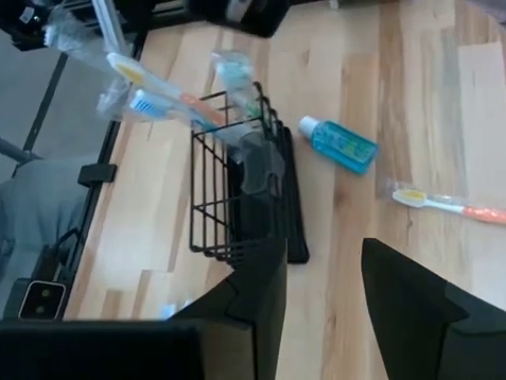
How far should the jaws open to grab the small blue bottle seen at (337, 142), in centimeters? 3 cm.
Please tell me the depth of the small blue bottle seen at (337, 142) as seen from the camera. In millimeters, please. 368 mm.
